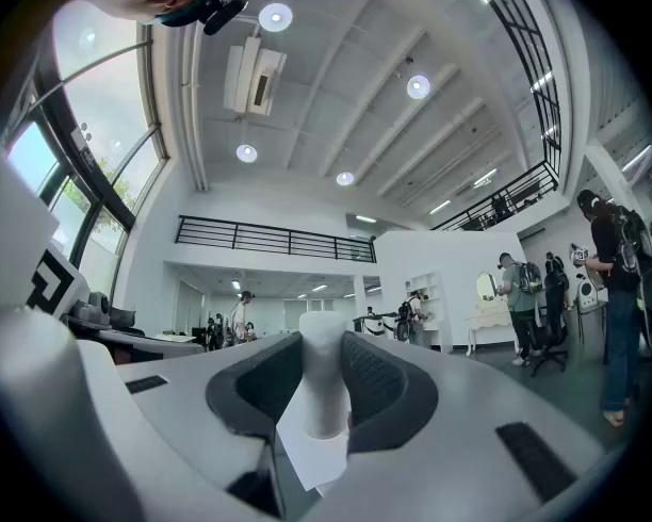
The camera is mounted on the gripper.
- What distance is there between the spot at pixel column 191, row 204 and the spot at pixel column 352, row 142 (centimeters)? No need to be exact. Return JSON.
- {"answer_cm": 521}
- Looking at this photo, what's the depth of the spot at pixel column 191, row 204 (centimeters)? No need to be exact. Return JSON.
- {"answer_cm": 361}
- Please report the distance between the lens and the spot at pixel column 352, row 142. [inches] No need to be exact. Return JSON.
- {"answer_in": 172}
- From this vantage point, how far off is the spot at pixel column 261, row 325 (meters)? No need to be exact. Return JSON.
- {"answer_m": 7.00}
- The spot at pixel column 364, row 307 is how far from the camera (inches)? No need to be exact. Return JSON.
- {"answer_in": 180}
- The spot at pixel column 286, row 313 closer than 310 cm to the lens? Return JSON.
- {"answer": false}
